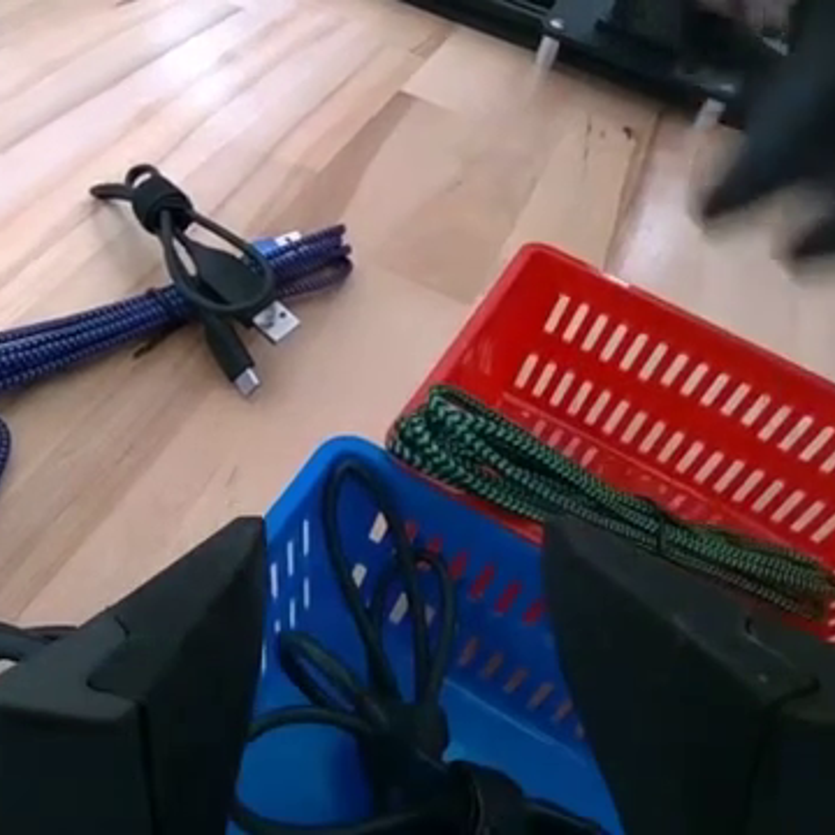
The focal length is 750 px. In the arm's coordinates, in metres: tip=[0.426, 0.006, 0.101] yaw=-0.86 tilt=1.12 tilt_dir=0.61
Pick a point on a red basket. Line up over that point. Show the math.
Red basket: pixel (710, 427)
Where the gripper would land: (296, 791)
Offset right in the picture ≈ 0.127 m
Offset up in the picture ≈ 0.109 m
Picture right, in the arm's axes = (cos(yaw), sin(yaw)) = (cos(-0.86), sin(-0.86)) = (0.652, -0.758)
Picture up, in the arm's axes = (-sin(yaw), cos(yaw)) = (0.758, 0.652)
Move = offset right × picture right + offset up × picture up = 0.127 × (0.652, -0.758) + 0.109 × (0.758, 0.652) = (0.165, -0.025) m
New position = tip + move = (0.426, 0.006) + (0.165, -0.025) = (0.591, -0.019) m
Length of the move = √(0.165² + (-0.025)²) = 0.167 m
Lined up to begin with (within 0.02 m)? 0.167 ≥ 0.02, so no
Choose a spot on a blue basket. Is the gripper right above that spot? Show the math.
Blue basket: pixel (509, 706)
Where the gripper would land: (296, 791)
Offset right in the picture ≈ 0.056 m
Offset up in the picture ≈ 0.024 m
Picture right, in the arm's axes = (cos(yaw), sin(yaw)) = (cos(-0.86), sin(-0.86)) = (0.652, -0.758)
Picture up, in the arm's axes = (-sin(yaw), cos(yaw)) = (0.758, 0.652)
Move = offset right × picture right + offset up × picture up = 0.056 × (0.652, -0.758) + 0.024 × (0.758, 0.652) = (0.055, -0.027) m
New position = tip + move = (0.426, 0.006) + (0.055, -0.027) = (0.481, -0.021) m
Length of the move = √(0.055² + (-0.027)²) = 0.061 m
Lined up (within 0.02 m)? 0.061 ≥ 0.02, so no
